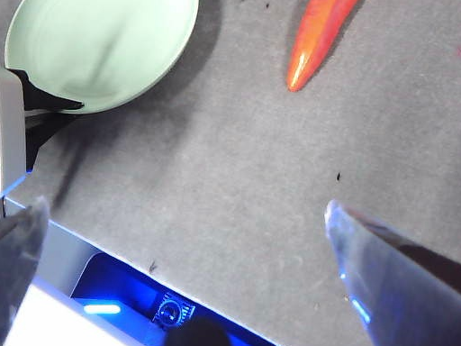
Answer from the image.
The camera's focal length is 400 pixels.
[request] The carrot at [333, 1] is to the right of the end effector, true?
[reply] Yep
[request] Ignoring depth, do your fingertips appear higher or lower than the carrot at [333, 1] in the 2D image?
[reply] Lower
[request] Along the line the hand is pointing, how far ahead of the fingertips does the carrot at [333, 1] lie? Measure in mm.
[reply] 220 millimetres
